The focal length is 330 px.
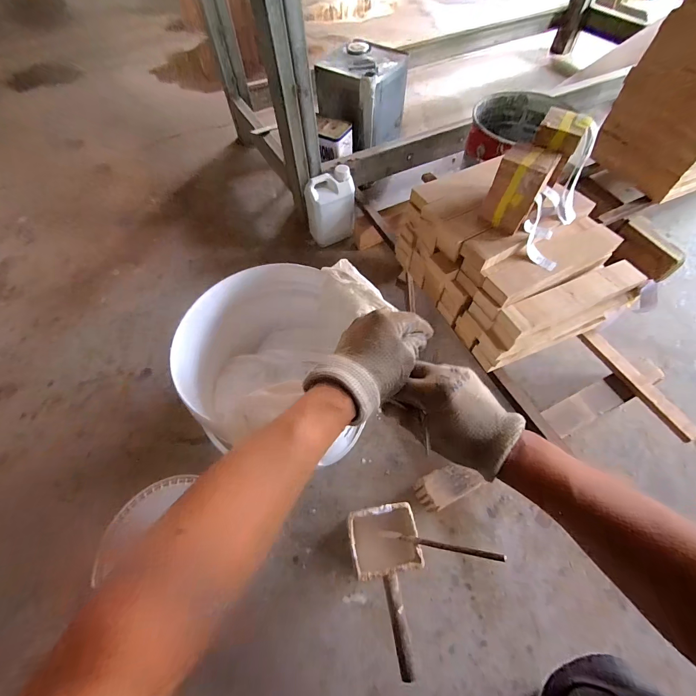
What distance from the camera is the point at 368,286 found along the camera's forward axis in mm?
478

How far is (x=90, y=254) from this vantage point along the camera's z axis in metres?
1.067

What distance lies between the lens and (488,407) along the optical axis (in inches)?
12.32

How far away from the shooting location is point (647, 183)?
3.201 feet

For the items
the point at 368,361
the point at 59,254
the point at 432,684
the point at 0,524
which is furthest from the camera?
the point at 59,254

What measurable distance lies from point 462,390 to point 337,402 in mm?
120

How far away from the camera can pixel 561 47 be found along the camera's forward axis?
1.690m

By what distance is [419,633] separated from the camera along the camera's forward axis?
0.616 metres

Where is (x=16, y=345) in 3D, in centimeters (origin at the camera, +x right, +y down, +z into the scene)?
(-94.4, -0.8, 92.9)

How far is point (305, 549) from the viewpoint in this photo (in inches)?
26.16

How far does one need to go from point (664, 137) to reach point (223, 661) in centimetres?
161.3

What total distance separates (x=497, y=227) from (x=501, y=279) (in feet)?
0.368

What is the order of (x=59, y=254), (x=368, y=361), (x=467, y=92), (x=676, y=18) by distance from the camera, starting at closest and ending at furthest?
(x=368, y=361), (x=676, y=18), (x=59, y=254), (x=467, y=92)

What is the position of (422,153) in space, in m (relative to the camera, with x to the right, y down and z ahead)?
(0.279, -0.727, 1.216)

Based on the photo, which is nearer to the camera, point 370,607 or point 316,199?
point 370,607

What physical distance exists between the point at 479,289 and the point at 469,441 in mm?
436

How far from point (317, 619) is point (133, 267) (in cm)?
108.7

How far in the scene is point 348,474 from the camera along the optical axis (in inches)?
29.33

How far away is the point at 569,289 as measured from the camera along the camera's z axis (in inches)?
25.81

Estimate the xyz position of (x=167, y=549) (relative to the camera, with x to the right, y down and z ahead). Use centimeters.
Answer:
(-10.9, 12.2, 19.7)

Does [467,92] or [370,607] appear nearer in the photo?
[370,607]

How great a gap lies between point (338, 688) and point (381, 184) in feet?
4.637

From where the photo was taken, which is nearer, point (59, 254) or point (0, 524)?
point (0, 524)
